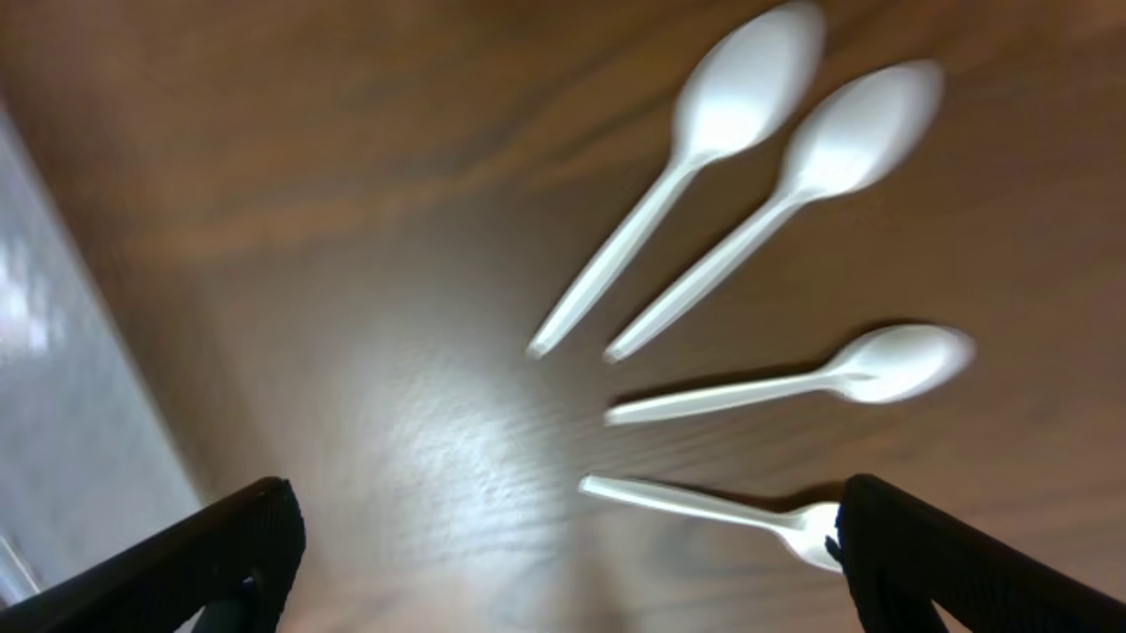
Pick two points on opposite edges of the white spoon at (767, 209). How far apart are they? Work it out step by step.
Real size ≈ 16.4 cm
Edge pixels: (625, 328), (937, 68)
Size in pixels = sqrt((937 - 625)^2 + (328 - 68)^2) = 406 px
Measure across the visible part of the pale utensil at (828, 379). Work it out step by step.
Real size ≈ 14.7 cm
Edge pixels: (667, 420), (971, 344)
Size in pixels = sqrt((971 - 667)^2 + (420 - 344)^2) = 313 px
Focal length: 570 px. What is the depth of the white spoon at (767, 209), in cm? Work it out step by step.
Distance = focal length * real size / size in pixels = 570 * 16.4 / 406 = 23.0 cm
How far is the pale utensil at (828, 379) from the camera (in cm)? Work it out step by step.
Distance = focal length * real size / size in pixels = 570 * 14.7 / 313 = 26.8 cm
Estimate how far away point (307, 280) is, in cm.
23.9
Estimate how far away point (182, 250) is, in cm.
23.1
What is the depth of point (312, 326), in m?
0.24
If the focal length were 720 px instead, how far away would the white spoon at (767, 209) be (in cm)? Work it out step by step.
Distance = focal length * real size / size in pixels = 720 * 16.4 / 406 = 29.1 cm
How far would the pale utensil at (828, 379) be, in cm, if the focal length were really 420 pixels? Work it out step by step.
Distance = focal length * real size / size in pixels = 420 * 14.7 / 313 = 19.7 cm
